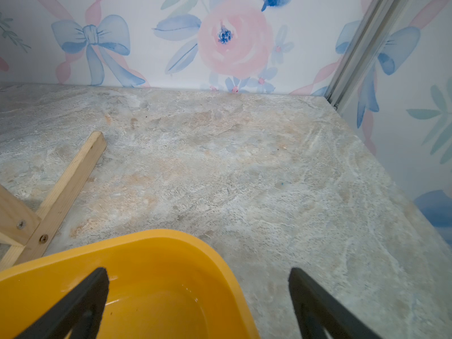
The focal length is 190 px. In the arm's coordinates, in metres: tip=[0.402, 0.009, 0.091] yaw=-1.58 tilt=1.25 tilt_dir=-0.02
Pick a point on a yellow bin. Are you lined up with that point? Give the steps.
Yellow bin: pixel (176, 294)
Spot straight below the gripper: (198, 312)
Gap right in the image ≈ -0.018 m
Gap up in the image ≈ 0.012 m
Image right, in the arm's axes = (cos(yaw), sin(yaw)) = (cos(-1.58), sin(-1.58)) = (-0.009, -1.000)
Image up, in the arm's axes = (-sin(yaw), cos(yaw)) = (1.000, -0.009)
Move = gap right × image right + gap up × image up = -0.018 × (-0.009, -1.000) + 0.012 × (1.000, -0.009) = (0.012, 0.018) m
New position = tip + move = (0.402, 0.009) + (0.012, 0.018) = (0.414, 0.027) m
Length of the move = √(0.012² + 0.018²) = 0.022 m
Lined up (within 0.02 m)? 0.022 ≥ 0.02, so no
